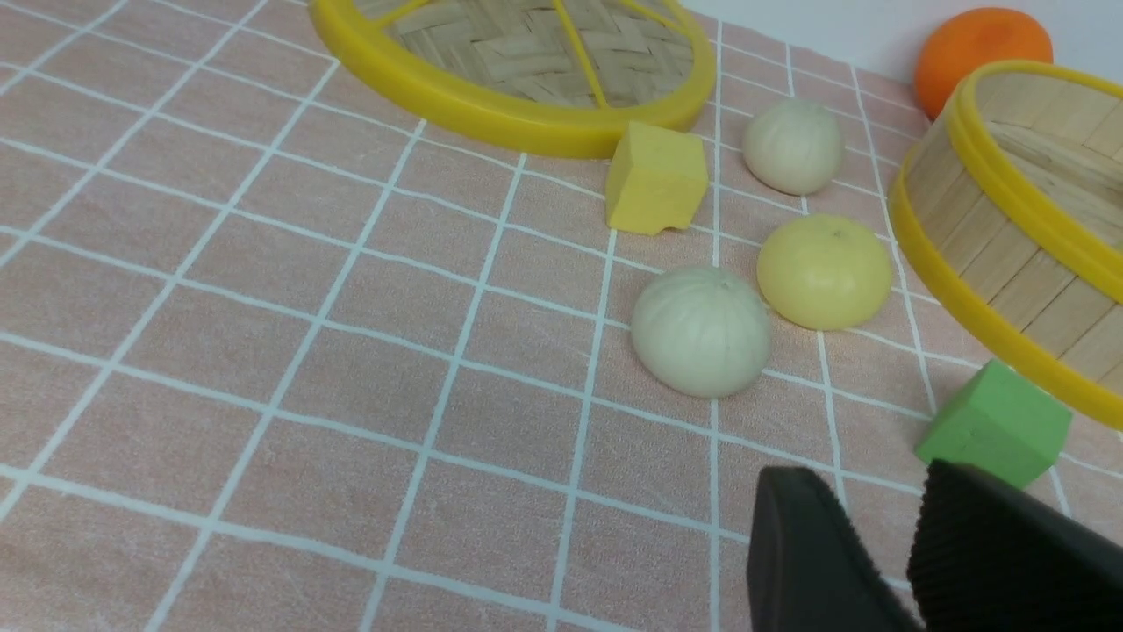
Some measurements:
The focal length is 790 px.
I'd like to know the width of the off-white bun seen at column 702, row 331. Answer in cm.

5.0 centimeters

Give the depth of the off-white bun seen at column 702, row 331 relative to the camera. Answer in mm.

277 millimeters

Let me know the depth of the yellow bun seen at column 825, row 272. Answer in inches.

12.6 inches

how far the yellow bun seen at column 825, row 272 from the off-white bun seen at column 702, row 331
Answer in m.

0.076 meters

